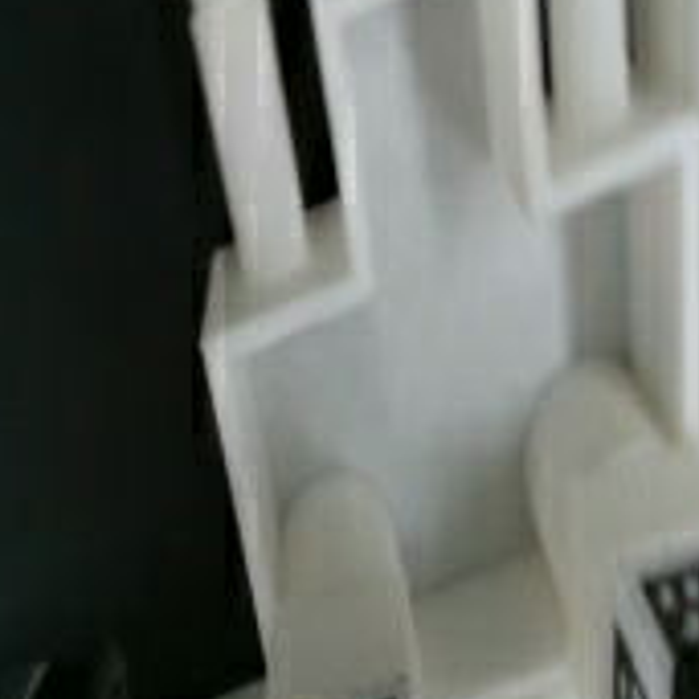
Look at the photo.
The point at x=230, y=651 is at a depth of 18 cm.
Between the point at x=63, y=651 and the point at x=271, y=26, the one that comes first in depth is the point at x=271, y=26.
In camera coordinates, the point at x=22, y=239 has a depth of 15 cm.
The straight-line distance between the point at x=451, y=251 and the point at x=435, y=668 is 6 cm.
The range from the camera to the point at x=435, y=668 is 16 cm.
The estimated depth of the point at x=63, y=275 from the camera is 15 cm.
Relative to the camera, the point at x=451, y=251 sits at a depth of 16 cm.
